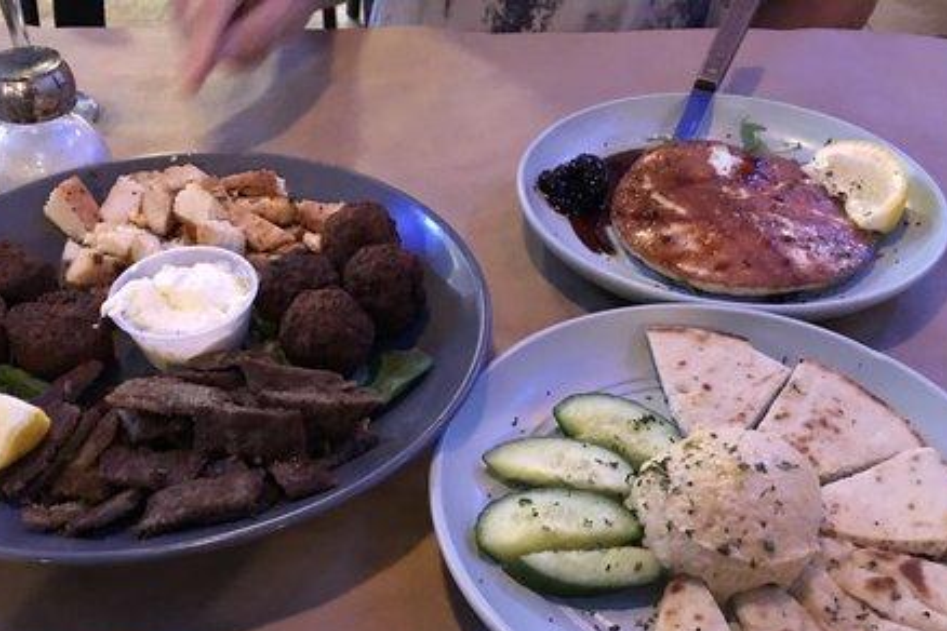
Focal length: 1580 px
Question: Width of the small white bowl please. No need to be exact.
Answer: 6 centimeters

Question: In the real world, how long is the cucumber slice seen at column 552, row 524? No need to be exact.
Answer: 6 centimeters

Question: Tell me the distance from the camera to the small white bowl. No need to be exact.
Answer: 70 centimeters

